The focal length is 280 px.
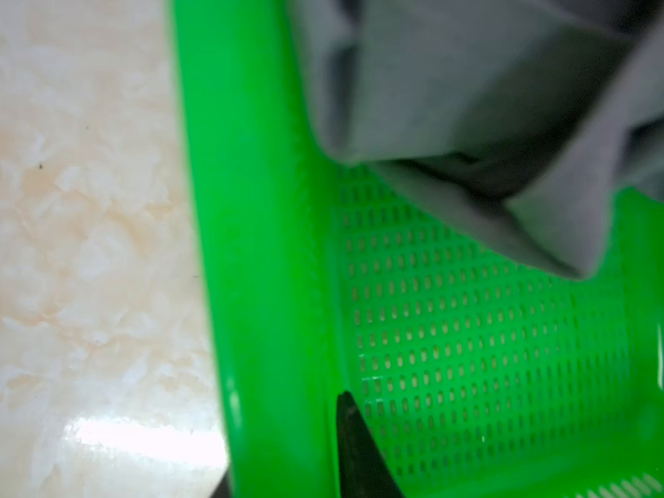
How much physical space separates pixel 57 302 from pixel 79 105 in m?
0.087

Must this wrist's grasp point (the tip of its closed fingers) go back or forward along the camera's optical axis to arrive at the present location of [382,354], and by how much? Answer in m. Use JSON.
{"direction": "forward", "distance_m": 0.049}

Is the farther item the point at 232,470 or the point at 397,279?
the point at 397,279

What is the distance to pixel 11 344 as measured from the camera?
11.4cm

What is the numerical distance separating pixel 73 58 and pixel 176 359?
0.142 meters

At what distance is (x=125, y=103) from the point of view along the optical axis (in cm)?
12.4

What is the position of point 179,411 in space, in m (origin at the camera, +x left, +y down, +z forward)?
(0.076, 0.076, 0.131)

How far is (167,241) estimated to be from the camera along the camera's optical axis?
12.9 cm

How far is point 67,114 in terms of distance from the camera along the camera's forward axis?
119mm

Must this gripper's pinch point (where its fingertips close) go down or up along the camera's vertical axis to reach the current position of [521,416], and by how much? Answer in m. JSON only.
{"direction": "down", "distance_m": 0.034}

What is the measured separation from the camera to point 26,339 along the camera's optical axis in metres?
0.115

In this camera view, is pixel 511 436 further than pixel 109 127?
Yes

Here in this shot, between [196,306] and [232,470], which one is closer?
[232,470]

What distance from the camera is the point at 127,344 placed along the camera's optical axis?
12.5 cm

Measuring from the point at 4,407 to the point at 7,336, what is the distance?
0.102 feet

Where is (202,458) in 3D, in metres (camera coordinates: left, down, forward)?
(0.065, 0.099, 0.133)

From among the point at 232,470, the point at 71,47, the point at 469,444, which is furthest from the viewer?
the point at 469,444

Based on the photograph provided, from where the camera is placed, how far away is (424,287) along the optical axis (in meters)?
0.147

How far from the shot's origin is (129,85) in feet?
0.408

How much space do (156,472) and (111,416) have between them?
0.034 meters

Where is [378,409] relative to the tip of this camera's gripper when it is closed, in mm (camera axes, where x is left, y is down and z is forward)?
(-33, 24, 48)

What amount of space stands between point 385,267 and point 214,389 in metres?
0.103

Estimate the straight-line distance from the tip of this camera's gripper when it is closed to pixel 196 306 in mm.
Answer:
73

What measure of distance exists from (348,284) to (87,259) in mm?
125

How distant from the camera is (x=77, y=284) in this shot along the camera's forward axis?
0.120m

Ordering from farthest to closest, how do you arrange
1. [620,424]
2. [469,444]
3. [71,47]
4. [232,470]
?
[620,424] → [469,444] → [71,47] → [232,470]

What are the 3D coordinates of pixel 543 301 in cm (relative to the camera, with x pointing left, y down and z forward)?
(-11.4, 2.7, 16.4)
